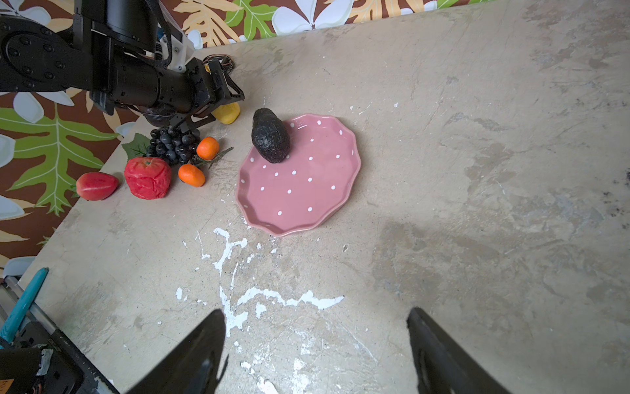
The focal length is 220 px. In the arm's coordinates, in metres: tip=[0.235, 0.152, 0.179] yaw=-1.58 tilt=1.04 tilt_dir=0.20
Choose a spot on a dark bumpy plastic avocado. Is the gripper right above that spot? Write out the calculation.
Dark bumpy plastic avocado: at (270, 134)
Going straight down, the gripper lands at: (366, 330)
Gap right in the picture ≈ -0.098 m
Gap up in the picture ≈ 0.231 m
Picture right, in the arm's axes = (cos(yaw), sin(yaw)) = (cos(-1.58), sin(-1.58)) = (-0.009, -1.000)
Picture up, in the arm's axes = (-sin(yaw), cos(yaw)) = (1.000, -0.009)
Move = gap right * picture right + gap up * picture up = -0.098 * (-0.009, -1.000) + 0.231 * (1.000, -0.009) = (0.232, 0.096) m
Target = tip + move = (0.235, 0.152) + (0.232, 0.096) = (0.467, 0.248) m
Distance to move = sqrt(0.232^2 + 0.096^2) = 0.251 m
Lined up (within 0.02 m)? 0.251 >= 0.02, so no
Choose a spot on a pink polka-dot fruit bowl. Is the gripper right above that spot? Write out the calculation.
Pink polka-dot fruit bowl: at (292, 193)
Going straight down, the gripper lands at: (366, 330)
Gap right in the picture ≈ -0.085 m
Gap up in the picture ≈ 0.165 m
Picture right, in the arm's axes = (cos(yaw), sin(yaw)) = (cos(-1.58), sin(-1.58)) = (-0.009, -1.000)
Picture up, in the arm's axes = (-sin(yaw), cos(yaw)) = (1.000, -0.009)
Move = gap right * picture right + gap up * picture up = -0.085 * (-0.009, -1.000) + 0.165 * (1.000, -0.009) = (0.166, 0.084) m
Target = tip + move = (0.235, 0.152) + (0.166, 0.084) = (0.401, 0.236) m
Distance to move = sqrt(0.166^2 + 0.084^2) = 0.186 m
Lined up (within 0.02 m)? 0.186 >= 0.02, so no
